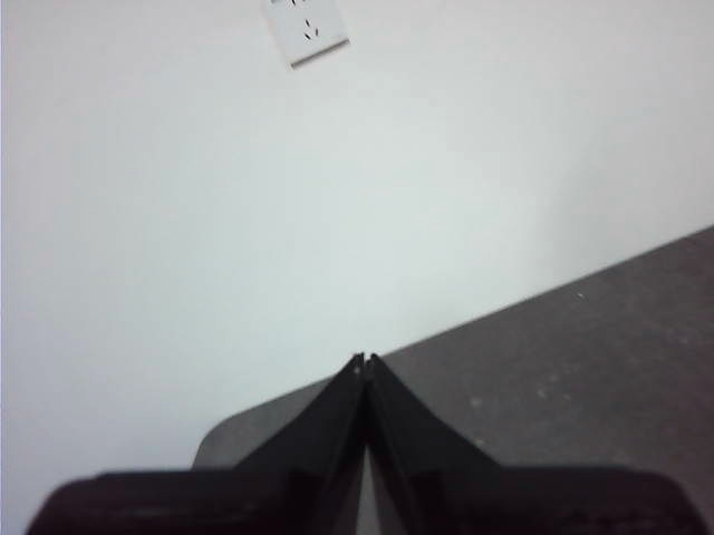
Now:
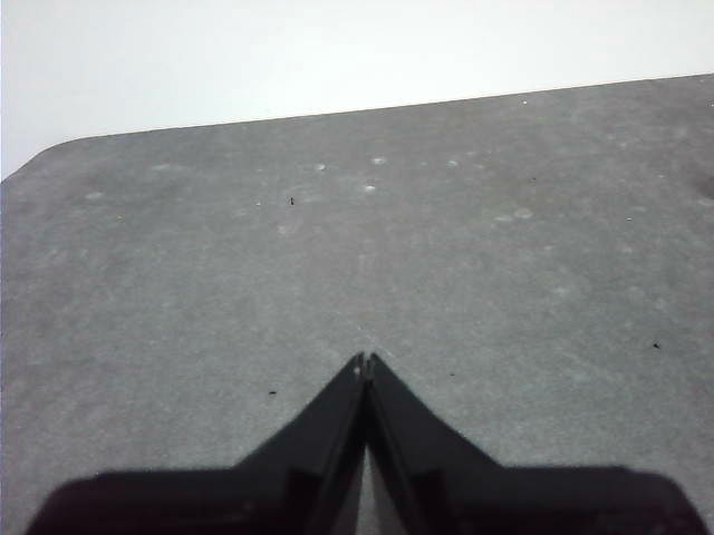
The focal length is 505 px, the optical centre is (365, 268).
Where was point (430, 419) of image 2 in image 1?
on the gripper
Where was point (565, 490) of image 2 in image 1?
on the gripper
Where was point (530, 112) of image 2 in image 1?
[583, 308]
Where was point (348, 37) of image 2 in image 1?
[412, 288]
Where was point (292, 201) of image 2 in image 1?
hidden
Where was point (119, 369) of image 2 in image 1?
out of view
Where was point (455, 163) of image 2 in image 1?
[536, 393]
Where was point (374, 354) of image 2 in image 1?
on the gripper
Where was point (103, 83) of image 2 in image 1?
[235, 375]
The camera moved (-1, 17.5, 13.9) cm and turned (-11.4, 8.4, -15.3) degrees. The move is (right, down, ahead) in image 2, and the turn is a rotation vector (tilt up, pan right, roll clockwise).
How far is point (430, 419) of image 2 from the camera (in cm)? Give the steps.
Same point in image 1: it moves with the camera, so can't triangulate
Estimated depth ≈ 9.5 cm
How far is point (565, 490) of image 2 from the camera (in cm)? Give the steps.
Same point in image 1: it moves with the camera, so can't triangulate
Estimated depth ≈ 5.4 cm
